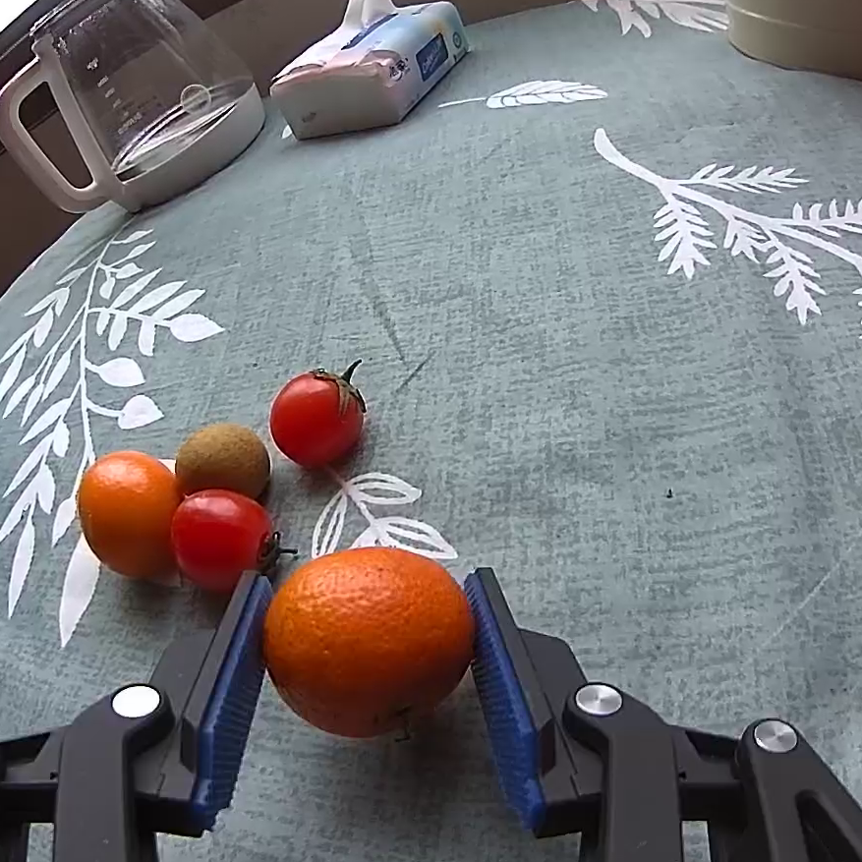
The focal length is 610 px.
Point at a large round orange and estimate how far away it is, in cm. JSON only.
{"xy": [364, 632], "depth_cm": 9.7}
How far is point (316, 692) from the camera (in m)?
0.097
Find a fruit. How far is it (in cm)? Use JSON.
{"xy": [315, 415], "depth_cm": 17.3}
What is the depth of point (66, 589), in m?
0.197
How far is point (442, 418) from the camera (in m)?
0.177
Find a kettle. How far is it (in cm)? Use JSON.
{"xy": [156, 104], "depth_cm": 41.2}
